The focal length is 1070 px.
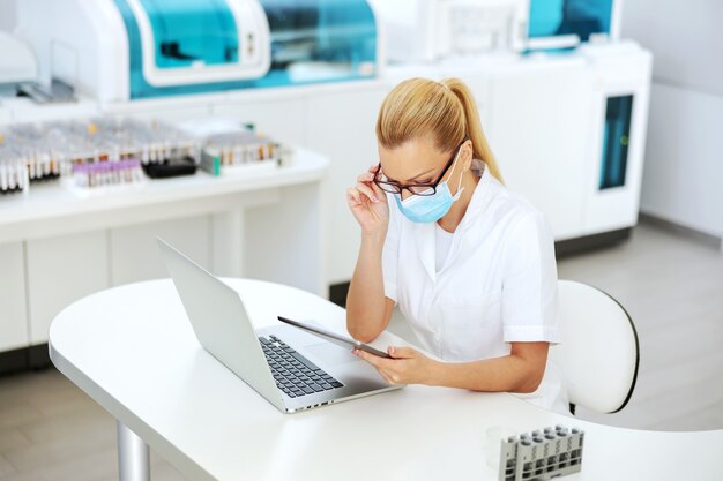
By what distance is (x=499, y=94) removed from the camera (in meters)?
4.43

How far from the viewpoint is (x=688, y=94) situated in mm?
5188

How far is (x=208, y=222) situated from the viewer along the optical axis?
3828 mm

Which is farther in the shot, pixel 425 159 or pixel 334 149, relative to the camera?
pixel 334 149

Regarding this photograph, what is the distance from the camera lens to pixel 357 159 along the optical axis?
4.11m

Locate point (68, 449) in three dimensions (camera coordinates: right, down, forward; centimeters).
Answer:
(-84, 60, 309)

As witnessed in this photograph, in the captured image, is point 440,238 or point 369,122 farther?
point 369,122

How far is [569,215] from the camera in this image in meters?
4.84

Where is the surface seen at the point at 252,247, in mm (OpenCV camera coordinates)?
(-404, 26, 3963)

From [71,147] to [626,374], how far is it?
185cm

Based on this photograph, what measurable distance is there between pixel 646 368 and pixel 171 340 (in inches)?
85.5

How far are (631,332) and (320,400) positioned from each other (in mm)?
700

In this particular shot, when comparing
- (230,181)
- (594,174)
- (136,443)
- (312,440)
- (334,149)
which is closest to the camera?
(312,440)

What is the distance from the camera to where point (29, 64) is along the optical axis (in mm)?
3531

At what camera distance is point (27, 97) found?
3525 mm

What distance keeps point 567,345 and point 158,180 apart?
1.52 metres

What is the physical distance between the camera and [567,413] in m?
2.13

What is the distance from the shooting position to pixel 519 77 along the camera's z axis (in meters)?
4.47

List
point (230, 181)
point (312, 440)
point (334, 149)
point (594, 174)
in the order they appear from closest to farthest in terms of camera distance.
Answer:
point (312, 440), point (230, 181), point (334, 149), point (594, 174)

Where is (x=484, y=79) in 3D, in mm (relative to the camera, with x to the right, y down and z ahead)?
(502, -660, 4367)

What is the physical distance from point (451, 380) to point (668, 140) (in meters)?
3.75

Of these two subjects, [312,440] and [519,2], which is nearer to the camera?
[312,440]

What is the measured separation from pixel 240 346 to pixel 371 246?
0.43 m
